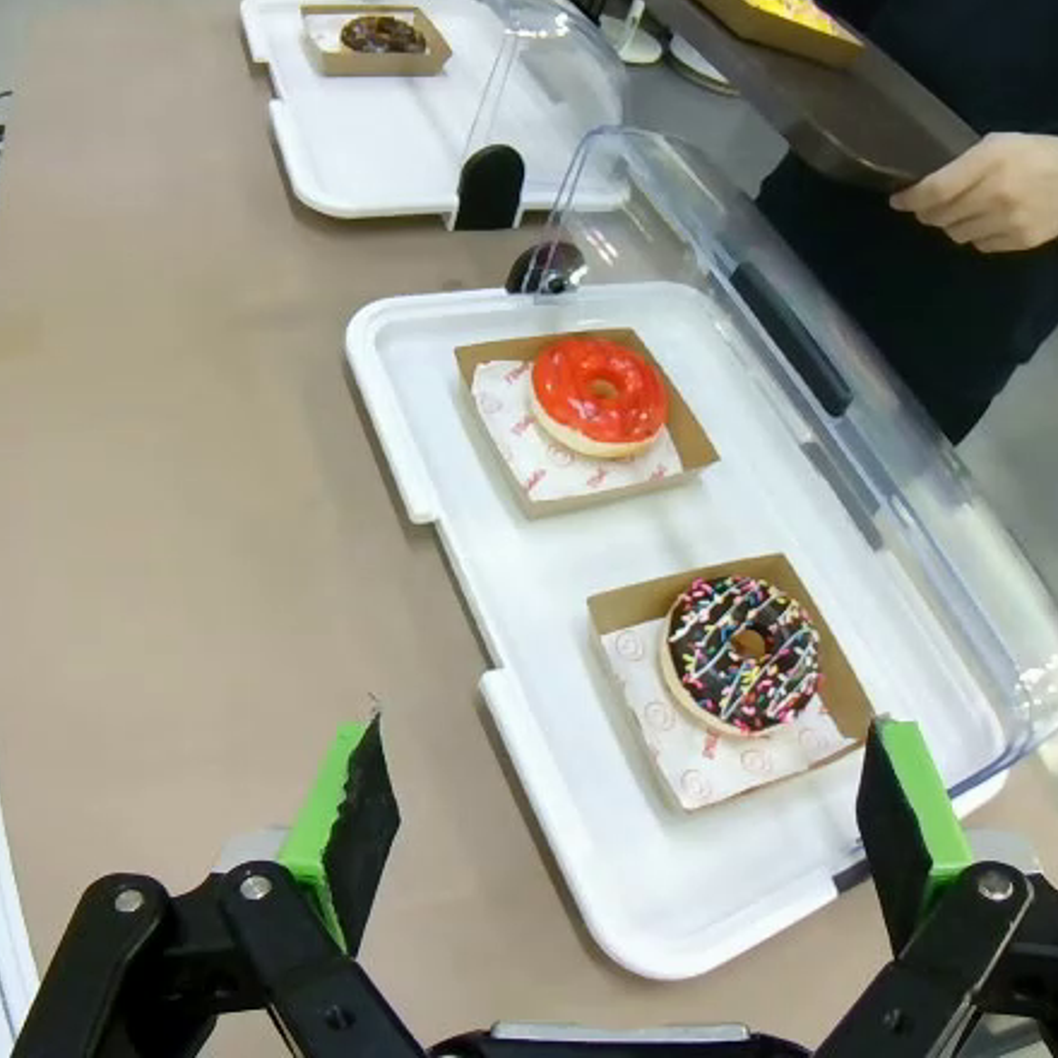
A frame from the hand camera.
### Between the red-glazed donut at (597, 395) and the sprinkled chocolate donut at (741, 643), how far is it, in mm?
193

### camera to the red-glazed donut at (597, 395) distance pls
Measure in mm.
568

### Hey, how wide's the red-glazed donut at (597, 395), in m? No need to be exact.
0.09

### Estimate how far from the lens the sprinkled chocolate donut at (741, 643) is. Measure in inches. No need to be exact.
19

